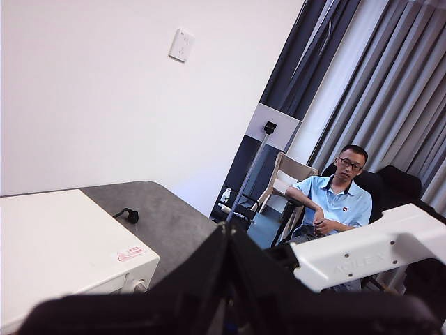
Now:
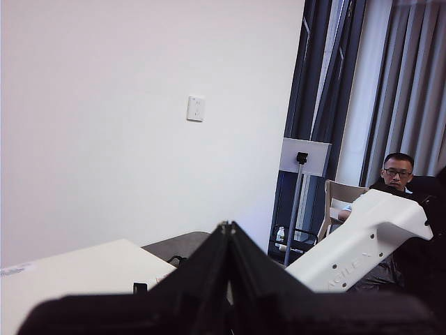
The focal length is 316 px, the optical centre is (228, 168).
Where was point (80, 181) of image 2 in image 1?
[26, 99]
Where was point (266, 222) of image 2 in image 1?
[218, 183]
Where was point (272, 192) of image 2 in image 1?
[232, 155]
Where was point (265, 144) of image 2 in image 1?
[240, 105]
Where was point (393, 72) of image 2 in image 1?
[371, 63]
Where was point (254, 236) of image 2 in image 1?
[204, 195]
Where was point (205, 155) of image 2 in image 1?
[179, 102]
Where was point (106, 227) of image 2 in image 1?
[49, 159]
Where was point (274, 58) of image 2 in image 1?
[275, 13]
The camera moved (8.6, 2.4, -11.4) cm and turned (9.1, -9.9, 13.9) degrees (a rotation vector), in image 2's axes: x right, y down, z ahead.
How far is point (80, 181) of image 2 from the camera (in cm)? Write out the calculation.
Match in image 1: (26, 99)
Lens distortion: small
Without the rotation = (26, 99) rotated by (-9.1, 9.9, -13.9) degrees = (93, 193)
Shift in x = 93 - 80 = 13 px
Pixels from centre = 93 - 228 = -135 px
Depth = (focal length * move right - pixels from centre * move ahead) / shift = (316 * 8.6 - (-135) * (-11.4)) / 13 = (2717.6 - 1539) / 13 = 1178.6 / 13 = 90.7 cm
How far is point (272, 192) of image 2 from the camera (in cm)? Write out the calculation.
Match in image 1: (232, 155)
Lens distortion: small
Without the rotation = (232, 155) rotated by (-9.1, 9.9, -13.9) degrees = (290, 198)
Shift in x = 290 - 272 = 18 px
Pixels from centre = 290 - 228 = 62 px
Depth = (focal length * move right - pixels from centre * move ahead) / shift = (316 * 8.6 - 62 * (-11.4)) / 18 = (2717.6 - (-706.8)) / 18 = 3424.4 / 18 = 190.2 cm
